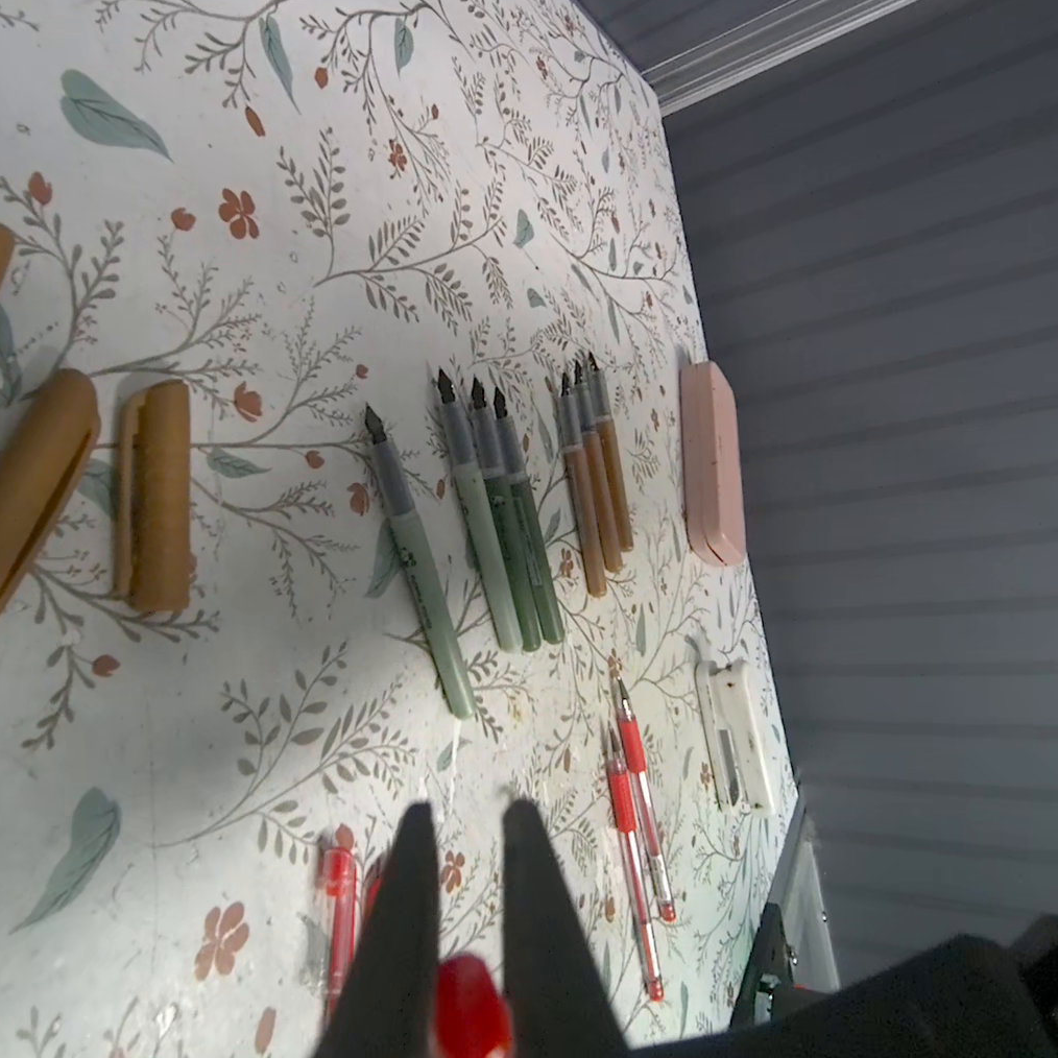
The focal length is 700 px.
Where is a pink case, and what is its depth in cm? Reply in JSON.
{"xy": [712, 473], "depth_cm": 57.6}
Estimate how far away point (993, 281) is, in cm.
64.8
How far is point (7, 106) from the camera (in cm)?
17.5
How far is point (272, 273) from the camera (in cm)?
23.9
